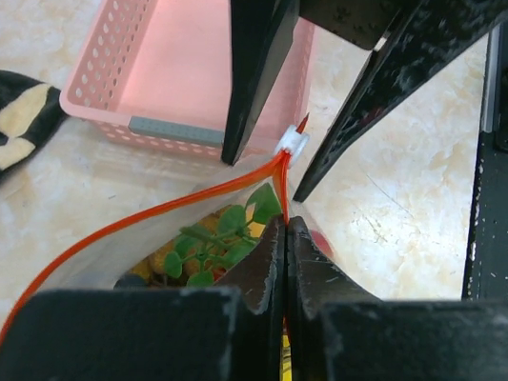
end effector advance needed to reach the pink plastic basket seen at (151, 75) ... 27.7cm
the pink plastic basket seen at (151, 75) left-right offset from the jaws ... 15.7cm to the left
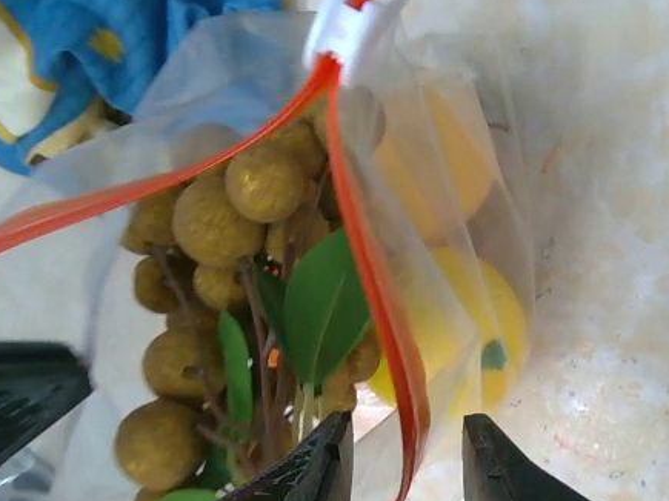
end effector advance needed to reach the blue cloth seen at (142, 8) ... 28.3cm
the blue cloth seen at (142, 8) left-right offset from the jaws ... 15.6cm to the left
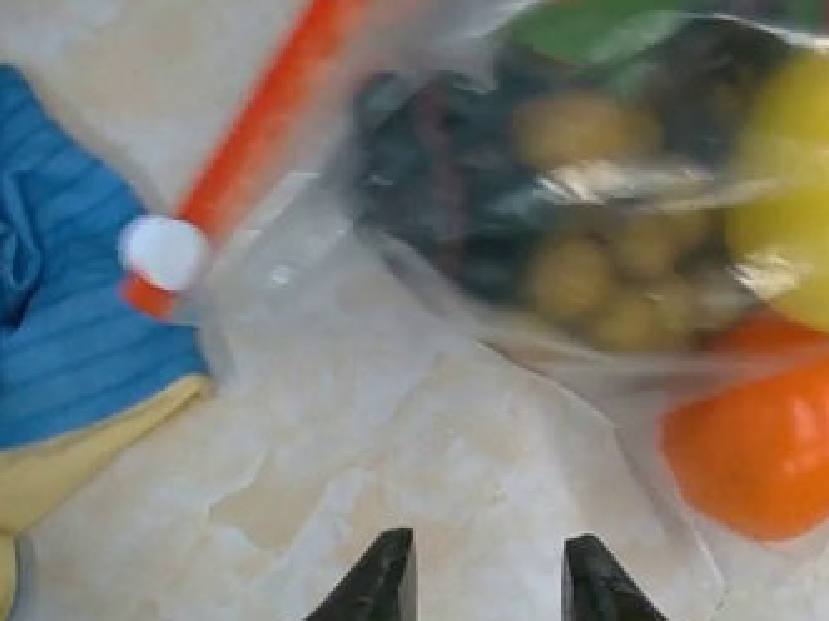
end effector advance needed to reach the food seen at (770, 454) ... 9.4cm
the food seen at (770, 454) left-right offset from the jaws ... 7.9cm to the right
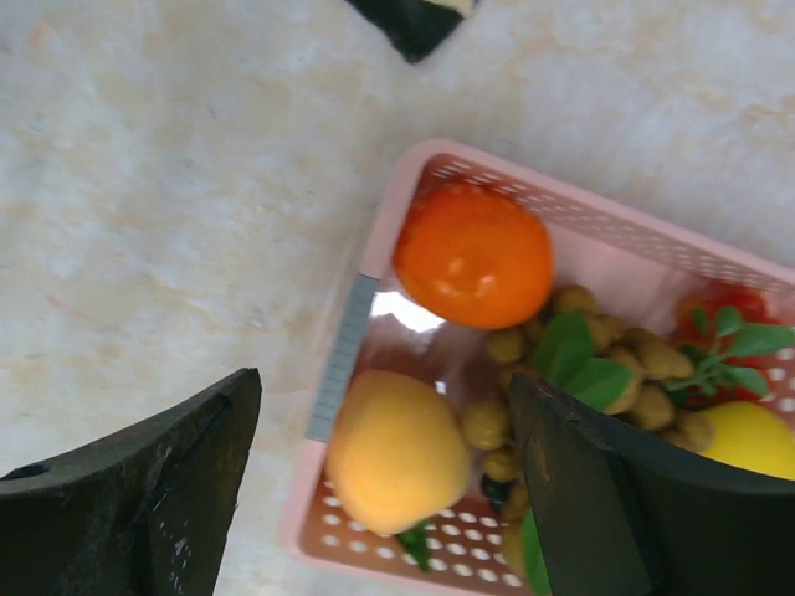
end effector advance needed to reach the basket seen at (634, 257) ... 13.9cm
the basket seen at (634, 257) left-right offset from the jaws ... 15.5cm to the right
